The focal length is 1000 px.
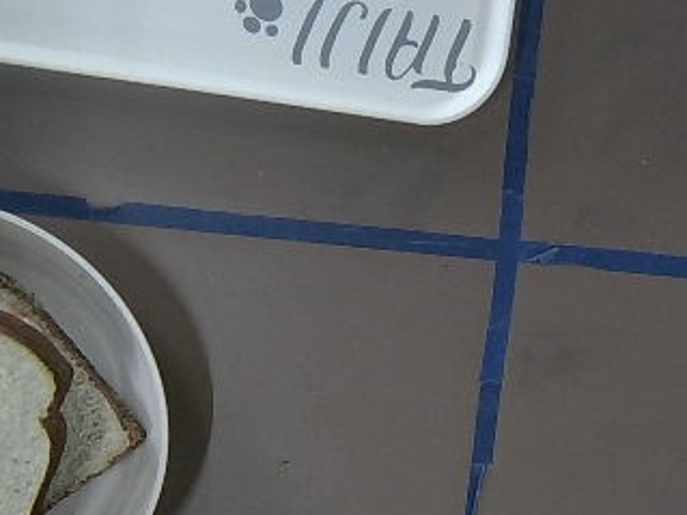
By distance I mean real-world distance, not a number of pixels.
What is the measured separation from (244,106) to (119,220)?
0.08m

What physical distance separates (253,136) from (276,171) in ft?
0.06

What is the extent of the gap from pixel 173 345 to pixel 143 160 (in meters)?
0.09

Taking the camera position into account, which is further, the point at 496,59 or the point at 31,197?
the point at 31,197

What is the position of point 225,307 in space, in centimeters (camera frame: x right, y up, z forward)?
(-5.4, -2.3, 47.1)

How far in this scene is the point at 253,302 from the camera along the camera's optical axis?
1.539 feet

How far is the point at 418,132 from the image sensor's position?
0.46 metres

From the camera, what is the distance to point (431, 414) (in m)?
0.47

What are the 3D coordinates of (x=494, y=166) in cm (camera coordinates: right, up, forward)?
(6.8, 4.1, 45.5)

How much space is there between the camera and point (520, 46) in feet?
1.48

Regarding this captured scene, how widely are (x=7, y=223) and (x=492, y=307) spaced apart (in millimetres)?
214

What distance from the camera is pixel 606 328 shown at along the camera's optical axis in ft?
1.50

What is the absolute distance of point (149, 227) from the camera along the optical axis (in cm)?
47.1

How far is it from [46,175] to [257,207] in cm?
9.5

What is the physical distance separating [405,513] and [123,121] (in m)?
0.22

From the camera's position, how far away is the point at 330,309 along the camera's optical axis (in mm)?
466

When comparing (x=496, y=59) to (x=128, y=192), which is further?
(x=128, y=192)

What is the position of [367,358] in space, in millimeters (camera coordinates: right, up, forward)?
(11, -47, 467)

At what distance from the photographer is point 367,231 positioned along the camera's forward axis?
0.46 meters

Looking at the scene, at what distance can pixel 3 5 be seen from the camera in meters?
0.46
